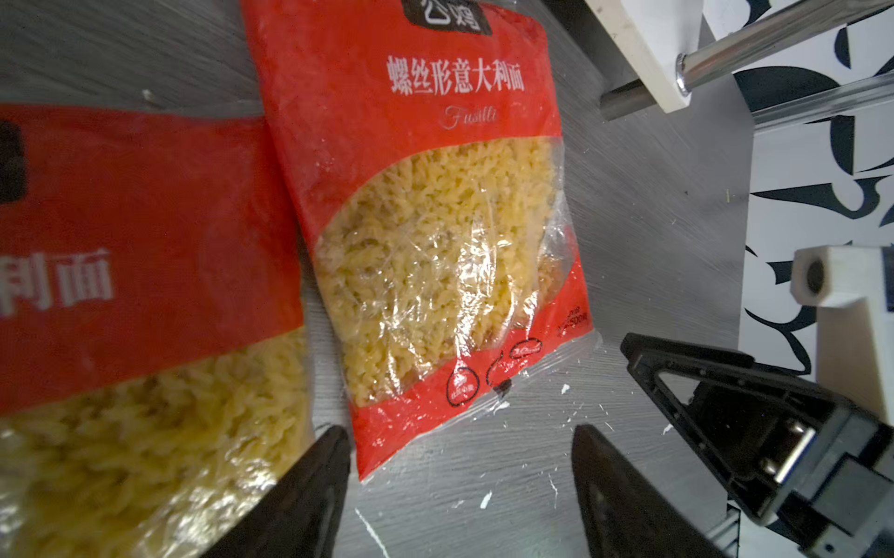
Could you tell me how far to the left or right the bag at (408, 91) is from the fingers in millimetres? Left by 20 millimetres
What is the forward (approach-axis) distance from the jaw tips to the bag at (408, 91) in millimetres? 91 millimetres
